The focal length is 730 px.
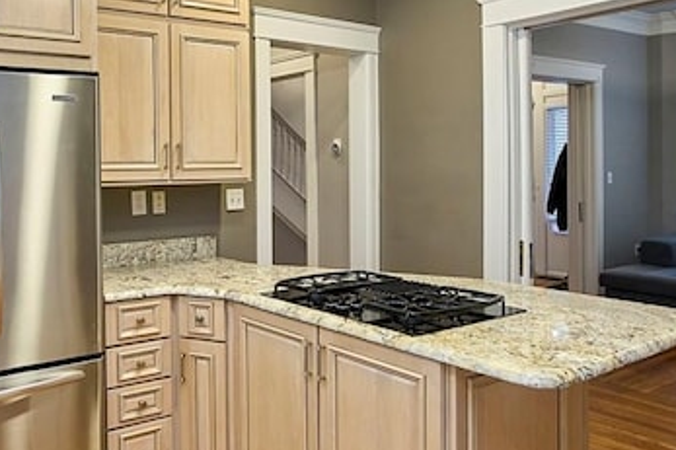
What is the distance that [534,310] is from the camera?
223 centimetres

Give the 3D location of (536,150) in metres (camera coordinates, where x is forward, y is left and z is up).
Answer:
(9.10, -2.28, 0.84)

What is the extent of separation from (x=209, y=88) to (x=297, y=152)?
363 centimetres

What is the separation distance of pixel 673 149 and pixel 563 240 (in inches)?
61.4

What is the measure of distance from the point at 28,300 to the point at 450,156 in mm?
2567

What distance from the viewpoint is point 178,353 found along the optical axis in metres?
2.83

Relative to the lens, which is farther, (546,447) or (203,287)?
(203,287)

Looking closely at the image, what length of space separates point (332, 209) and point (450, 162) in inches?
37.2

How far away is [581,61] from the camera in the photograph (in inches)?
284

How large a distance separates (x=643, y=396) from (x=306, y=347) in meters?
3.07

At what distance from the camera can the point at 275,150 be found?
6.92 m

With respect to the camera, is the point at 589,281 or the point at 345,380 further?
the point at 589,281

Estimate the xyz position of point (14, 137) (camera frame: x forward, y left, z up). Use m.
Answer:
(2.28, 1.06, 0.29)

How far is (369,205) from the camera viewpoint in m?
4.47

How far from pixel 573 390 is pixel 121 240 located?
2074 millimetres

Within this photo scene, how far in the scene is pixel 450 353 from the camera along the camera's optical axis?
5.74 feet

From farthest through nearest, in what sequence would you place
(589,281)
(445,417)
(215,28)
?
(589,281), (215,28), (445,417)

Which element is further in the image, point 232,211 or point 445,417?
point 232,211

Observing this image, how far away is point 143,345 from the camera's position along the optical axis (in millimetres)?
2743

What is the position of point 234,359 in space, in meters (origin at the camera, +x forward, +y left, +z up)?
(2.70, 0.39, -0.51)

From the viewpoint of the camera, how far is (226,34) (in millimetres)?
3359

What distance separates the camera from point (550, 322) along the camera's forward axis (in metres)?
2.06

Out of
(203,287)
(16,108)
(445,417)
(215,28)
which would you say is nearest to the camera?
(445,417)
